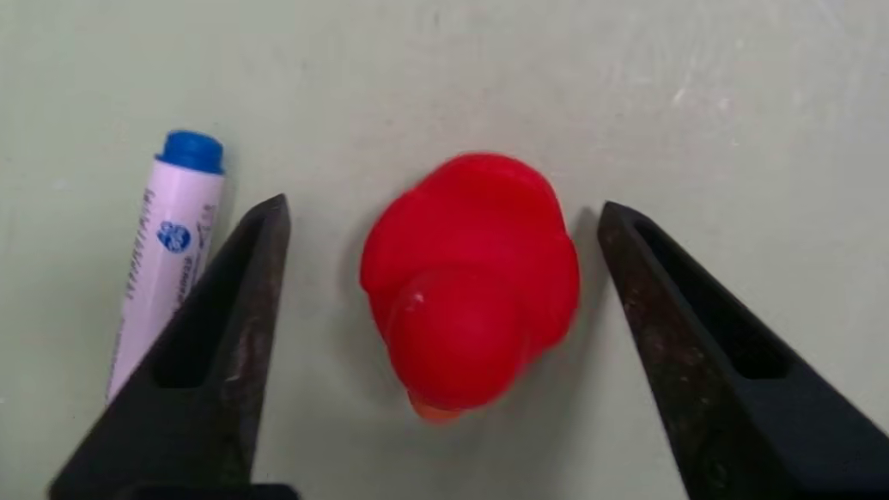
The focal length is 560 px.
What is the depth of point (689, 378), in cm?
8.6
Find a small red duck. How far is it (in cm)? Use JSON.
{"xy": [467, 272], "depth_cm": 10.3}
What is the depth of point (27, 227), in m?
0.142
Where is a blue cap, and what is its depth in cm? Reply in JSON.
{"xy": [192, 149], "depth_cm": 12.3}
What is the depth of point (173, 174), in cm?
12.0
